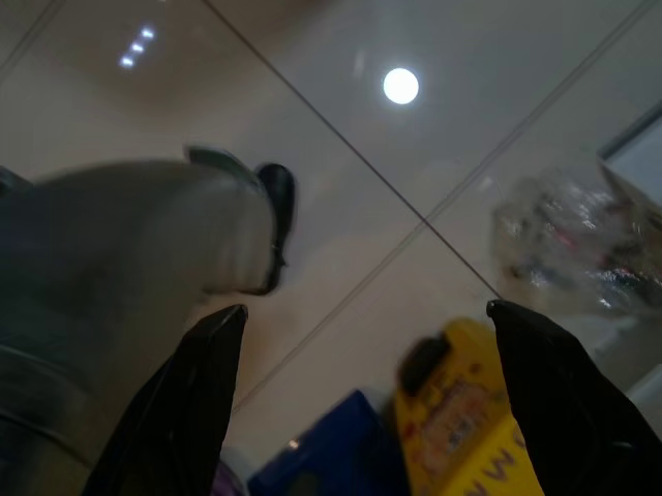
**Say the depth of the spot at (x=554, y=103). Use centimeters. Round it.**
59

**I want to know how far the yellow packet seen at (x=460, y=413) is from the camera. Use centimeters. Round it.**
48

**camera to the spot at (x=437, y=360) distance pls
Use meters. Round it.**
0.64

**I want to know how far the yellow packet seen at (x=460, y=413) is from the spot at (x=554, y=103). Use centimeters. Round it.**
44

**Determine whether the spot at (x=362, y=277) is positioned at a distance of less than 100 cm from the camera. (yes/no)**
yes

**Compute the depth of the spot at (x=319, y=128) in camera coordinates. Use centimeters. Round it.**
60

